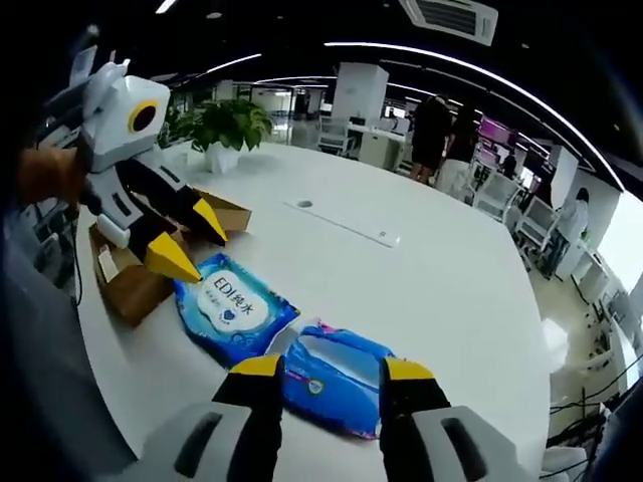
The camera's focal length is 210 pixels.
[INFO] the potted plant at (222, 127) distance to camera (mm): 554
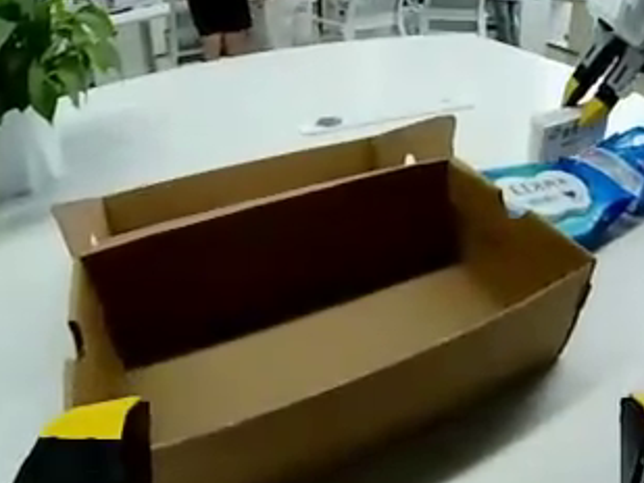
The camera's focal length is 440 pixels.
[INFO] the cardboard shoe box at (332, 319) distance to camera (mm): 325
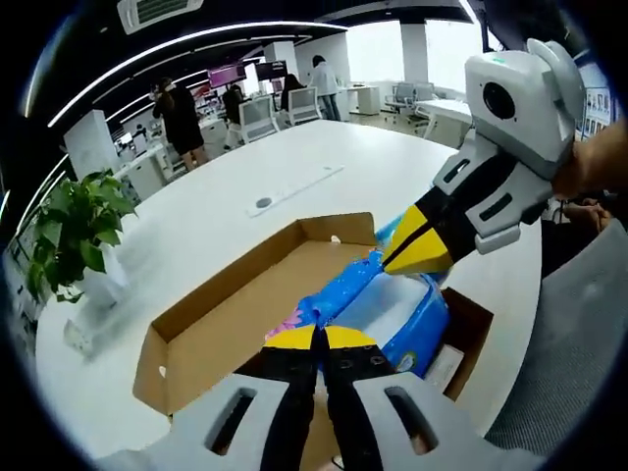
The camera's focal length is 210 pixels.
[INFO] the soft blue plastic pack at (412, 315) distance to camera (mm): 124
